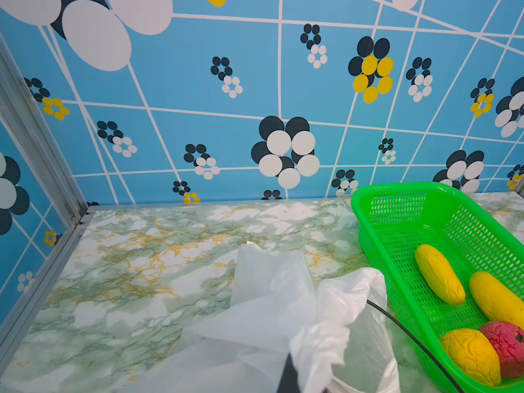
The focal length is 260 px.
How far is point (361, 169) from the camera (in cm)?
66.6
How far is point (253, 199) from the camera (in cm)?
65.7
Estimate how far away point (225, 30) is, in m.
0.443
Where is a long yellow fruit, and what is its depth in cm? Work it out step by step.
Location: (435, 266)
Edge pixels: (427, 282), (451, 268)
Size in the image = √((451 - 427)² + (282 - 268)²) = 28 px
Real size ≈ 4.7 cm
Distance from the camera = focal length · real size / size in the image = 260 · 4.7 / 28 = 43.6 cm
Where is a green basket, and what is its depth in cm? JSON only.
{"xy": [409, 215], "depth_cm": 59.3}
